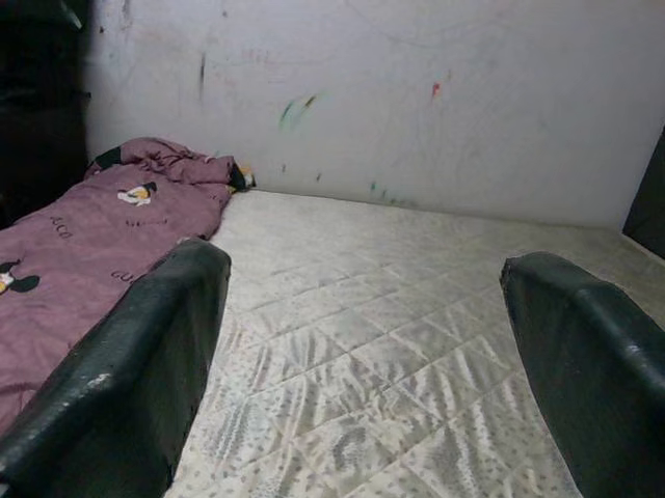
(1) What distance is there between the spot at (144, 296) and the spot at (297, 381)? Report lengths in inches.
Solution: 23.1
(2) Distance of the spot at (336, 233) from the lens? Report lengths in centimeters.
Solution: 112.9
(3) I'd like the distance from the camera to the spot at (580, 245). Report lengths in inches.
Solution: 49.5
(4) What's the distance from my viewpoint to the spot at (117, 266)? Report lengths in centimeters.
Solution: 81.7
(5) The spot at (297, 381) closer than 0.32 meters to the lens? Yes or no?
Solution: No
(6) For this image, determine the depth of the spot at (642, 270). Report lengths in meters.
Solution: 1.134
